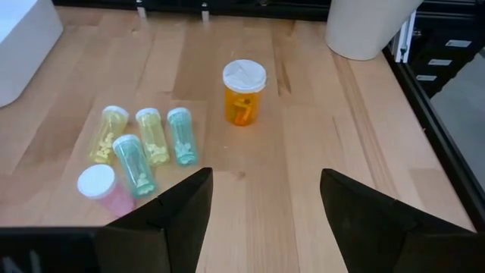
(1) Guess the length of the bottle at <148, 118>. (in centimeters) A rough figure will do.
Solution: about 6 cm
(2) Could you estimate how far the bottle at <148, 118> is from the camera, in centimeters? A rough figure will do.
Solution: about 27 cm
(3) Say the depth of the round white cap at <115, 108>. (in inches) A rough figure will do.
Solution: about 11 in
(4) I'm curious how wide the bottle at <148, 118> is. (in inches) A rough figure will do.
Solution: about 1 in
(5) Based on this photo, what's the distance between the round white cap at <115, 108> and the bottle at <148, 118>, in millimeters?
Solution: about 38 mm
